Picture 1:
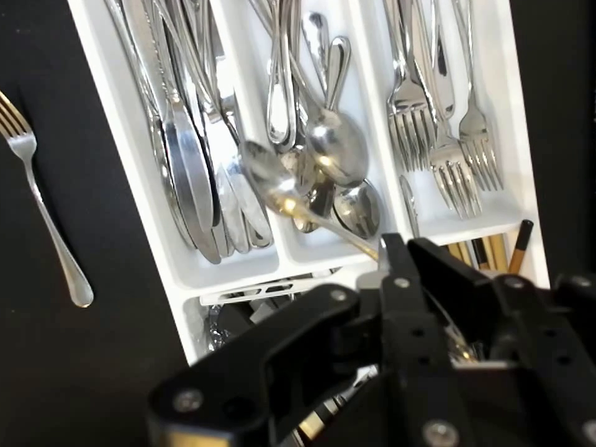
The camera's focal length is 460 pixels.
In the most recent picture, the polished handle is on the left.
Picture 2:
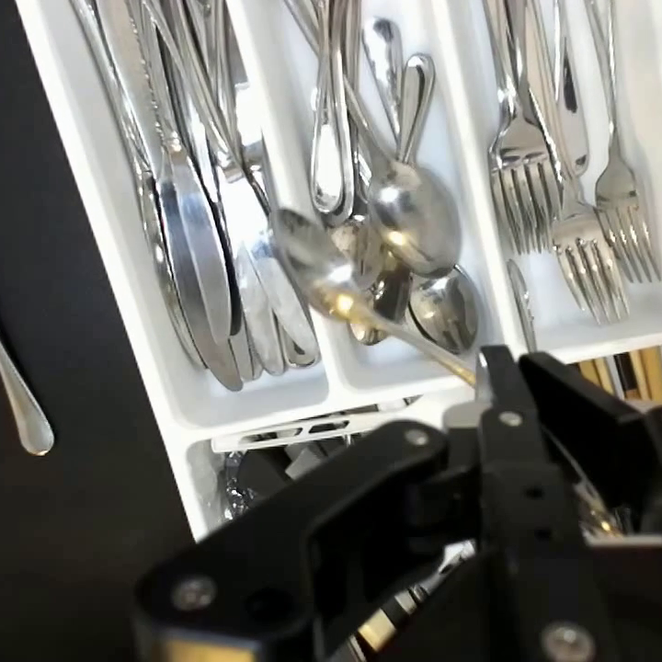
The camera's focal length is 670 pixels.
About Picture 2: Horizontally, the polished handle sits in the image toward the left.
